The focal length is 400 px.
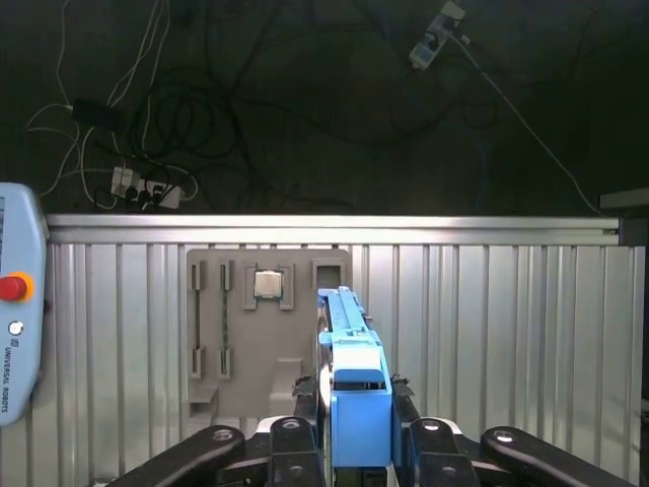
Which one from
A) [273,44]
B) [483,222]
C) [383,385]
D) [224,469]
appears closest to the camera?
[224,469]

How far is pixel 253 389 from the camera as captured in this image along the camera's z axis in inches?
20.25

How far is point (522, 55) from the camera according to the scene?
1321 millimetres

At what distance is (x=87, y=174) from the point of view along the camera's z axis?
51.85 inches

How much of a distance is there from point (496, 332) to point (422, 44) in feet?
3.60

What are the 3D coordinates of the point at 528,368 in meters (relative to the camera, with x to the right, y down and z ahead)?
(0.272, 0.160, 0.529)

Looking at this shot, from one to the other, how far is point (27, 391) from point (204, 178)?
36.45 inches

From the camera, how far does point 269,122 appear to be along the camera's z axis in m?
1.30

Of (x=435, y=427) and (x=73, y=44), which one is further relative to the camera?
(x=73, y=44)

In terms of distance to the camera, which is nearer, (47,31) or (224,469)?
(224,469)

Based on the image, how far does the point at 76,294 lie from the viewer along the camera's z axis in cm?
50.8

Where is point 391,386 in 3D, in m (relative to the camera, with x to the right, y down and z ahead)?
(0.025, 0.051, 0.148)

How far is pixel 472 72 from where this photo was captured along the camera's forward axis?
4.315 ft

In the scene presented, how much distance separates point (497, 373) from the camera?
1.730 ft

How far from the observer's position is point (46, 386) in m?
0.51

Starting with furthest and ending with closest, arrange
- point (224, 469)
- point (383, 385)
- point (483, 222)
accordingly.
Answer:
1. point (483, 222)
2. point (383, 385)
3. point (224, 469)

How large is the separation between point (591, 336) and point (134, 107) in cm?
138.4

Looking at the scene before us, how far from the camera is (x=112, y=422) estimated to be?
0.52 m

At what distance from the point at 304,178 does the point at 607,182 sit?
102.9 cm

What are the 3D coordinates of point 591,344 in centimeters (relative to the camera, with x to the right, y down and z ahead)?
(35.8, 12.8, 53.1)

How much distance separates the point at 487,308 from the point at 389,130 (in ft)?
3.01

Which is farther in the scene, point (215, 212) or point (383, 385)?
point (215, 212)

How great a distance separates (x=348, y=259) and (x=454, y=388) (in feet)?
0.73
